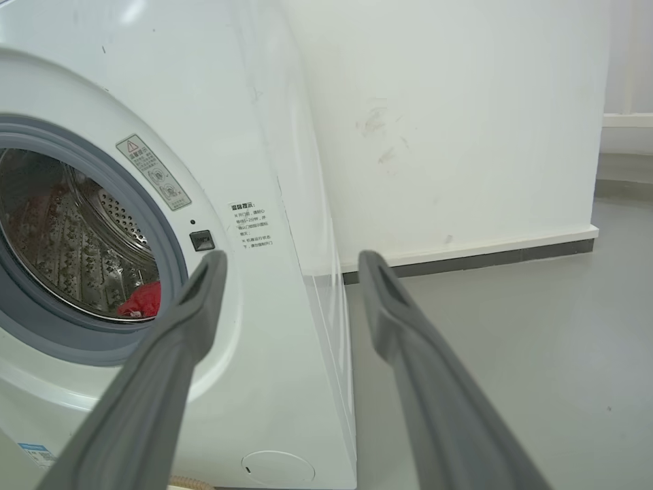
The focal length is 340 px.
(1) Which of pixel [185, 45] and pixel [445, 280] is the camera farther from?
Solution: pixel [445, 280]
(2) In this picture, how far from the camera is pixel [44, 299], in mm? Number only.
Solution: 486
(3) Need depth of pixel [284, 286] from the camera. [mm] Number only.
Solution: 349
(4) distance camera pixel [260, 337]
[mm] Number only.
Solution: 384
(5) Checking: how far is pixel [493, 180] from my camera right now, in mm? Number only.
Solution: 912
